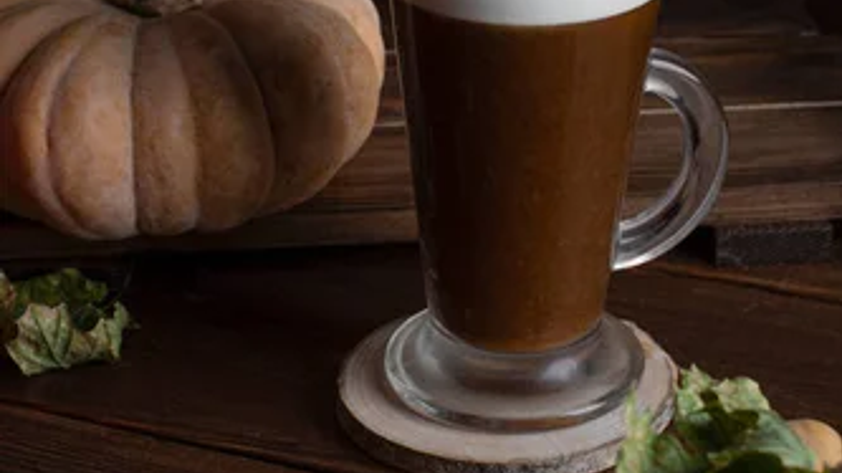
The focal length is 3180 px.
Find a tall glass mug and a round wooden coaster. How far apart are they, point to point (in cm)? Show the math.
Tall glass mug: at (532, 115), depth ≈ 79.4 cm
Round wooden coaster: at (486, 446), depth ≈ 80.0 cm
Difference in the image plane ≈ 8.4 cm
Depth difference = 80.0 − 79.4 = 0.6 cm
Straight-line distance = √(difference in the image plane² + depth difference²) = √(8.4² + 0.6²) = 8.4 cm
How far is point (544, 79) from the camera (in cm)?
78.9
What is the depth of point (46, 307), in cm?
84.8
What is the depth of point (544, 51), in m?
0.79
